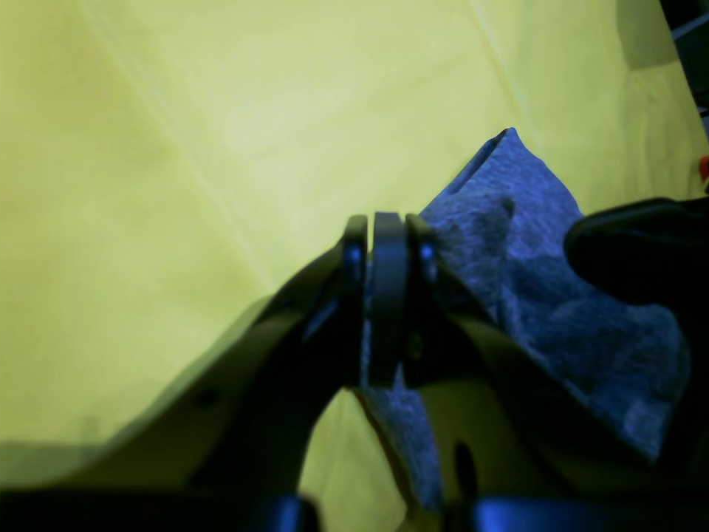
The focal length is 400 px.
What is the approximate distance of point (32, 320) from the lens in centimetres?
14.0

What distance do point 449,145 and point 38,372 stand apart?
0.742ft

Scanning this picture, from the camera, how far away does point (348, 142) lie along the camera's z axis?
0.212 m

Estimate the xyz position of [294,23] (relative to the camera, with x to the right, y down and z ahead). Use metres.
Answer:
(-0.030, -0.122, 0.205)

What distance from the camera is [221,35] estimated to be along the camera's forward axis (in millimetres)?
186

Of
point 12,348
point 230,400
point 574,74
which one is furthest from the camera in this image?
point 574,74

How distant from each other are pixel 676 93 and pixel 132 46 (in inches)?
23.43

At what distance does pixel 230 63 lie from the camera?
0.610 ft

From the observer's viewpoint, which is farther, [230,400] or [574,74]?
[574,74]

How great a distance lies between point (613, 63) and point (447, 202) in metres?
0.319

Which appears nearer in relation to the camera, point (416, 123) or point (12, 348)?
point (12, 348)

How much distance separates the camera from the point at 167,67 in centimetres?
17.2

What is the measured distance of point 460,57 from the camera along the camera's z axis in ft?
0.877

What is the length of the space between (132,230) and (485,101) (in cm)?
23.3

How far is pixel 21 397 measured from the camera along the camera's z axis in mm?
135

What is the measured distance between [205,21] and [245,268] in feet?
0.362

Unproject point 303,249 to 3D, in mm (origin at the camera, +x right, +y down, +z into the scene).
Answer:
(-23, -8, 191)

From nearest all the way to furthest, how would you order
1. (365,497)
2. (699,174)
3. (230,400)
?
(230,400) < (365,497) < (699,174)

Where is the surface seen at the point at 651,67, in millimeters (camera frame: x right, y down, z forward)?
(347, -232, 440)

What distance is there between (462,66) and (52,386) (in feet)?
0.907

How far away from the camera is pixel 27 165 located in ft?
0.476

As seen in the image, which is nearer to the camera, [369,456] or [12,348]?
[12,348]

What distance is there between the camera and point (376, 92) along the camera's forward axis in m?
0.226
